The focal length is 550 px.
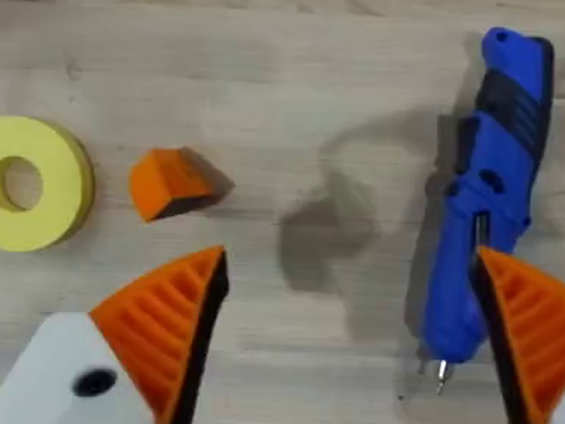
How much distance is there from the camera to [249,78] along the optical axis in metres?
0.365

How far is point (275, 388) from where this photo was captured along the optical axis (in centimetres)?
38.3

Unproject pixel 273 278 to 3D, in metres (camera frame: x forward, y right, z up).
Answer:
(0.376, -0.006, -0.046)

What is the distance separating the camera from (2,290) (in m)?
0.401

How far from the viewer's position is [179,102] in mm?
373

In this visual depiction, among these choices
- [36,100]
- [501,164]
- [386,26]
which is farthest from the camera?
[36,100]

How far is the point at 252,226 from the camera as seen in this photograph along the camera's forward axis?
1.227ft

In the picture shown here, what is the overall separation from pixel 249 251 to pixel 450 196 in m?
0.140

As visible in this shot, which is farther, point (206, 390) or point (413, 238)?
point (206, 390)

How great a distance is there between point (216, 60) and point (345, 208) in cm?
12.9

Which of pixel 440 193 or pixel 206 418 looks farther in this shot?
pixel 206 418

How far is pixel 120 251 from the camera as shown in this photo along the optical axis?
1.271ft

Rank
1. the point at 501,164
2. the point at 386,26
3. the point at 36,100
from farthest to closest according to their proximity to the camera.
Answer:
the point at 36,100
the point at 386,26
the point at 501,164

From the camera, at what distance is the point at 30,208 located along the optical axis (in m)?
0.390

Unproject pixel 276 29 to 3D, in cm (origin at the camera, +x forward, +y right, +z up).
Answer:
(36.0, -0.3, 11.9)

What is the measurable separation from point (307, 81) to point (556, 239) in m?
0.197

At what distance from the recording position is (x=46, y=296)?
397 millimetres

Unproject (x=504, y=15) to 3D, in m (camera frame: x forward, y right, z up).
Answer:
(0.341, 0.142, 0.126)

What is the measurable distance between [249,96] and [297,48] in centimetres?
4.4

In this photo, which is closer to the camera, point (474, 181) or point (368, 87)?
point (474, 181)

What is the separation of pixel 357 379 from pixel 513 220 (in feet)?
0.507

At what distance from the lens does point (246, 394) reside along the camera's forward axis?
386 millimetres

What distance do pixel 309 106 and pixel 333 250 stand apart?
97 millimetres
